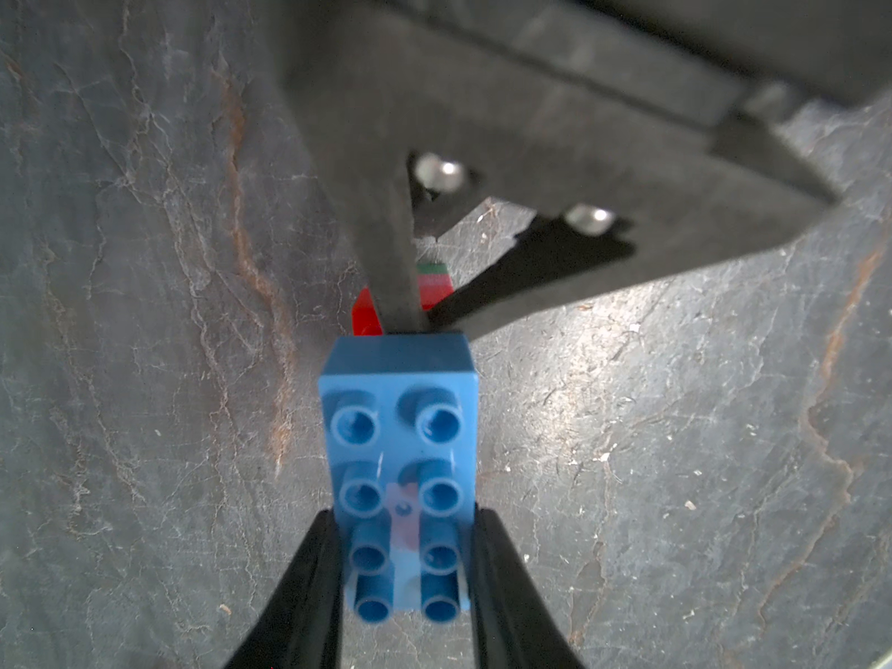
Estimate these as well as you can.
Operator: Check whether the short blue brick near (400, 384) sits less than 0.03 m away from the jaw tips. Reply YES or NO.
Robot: NO.
